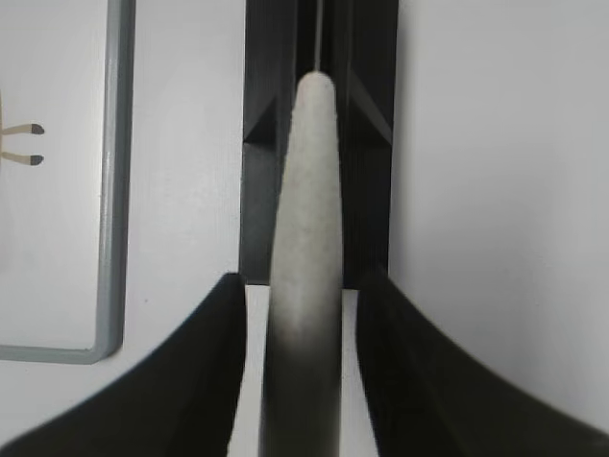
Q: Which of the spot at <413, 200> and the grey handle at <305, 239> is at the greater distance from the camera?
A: The spot at <413, 200> is further away.
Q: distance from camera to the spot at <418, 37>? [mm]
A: The camera is 239 mm from the spot at <418, 37>.
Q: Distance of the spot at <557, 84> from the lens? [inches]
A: The depth is 9.4 in.
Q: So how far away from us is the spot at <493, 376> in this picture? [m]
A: The camera is 0.076 m from the spot at <493, 376>.
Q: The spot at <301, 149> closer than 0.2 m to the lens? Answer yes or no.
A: Yes.
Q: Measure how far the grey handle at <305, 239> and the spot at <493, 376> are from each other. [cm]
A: Straight line: 4.8 cm.
